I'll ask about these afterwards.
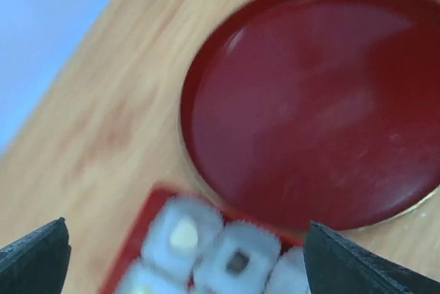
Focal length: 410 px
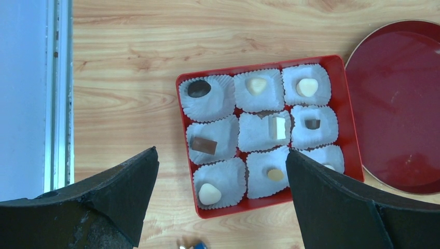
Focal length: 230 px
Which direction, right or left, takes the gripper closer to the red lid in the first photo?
Right.
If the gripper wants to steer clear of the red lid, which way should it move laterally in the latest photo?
Left.
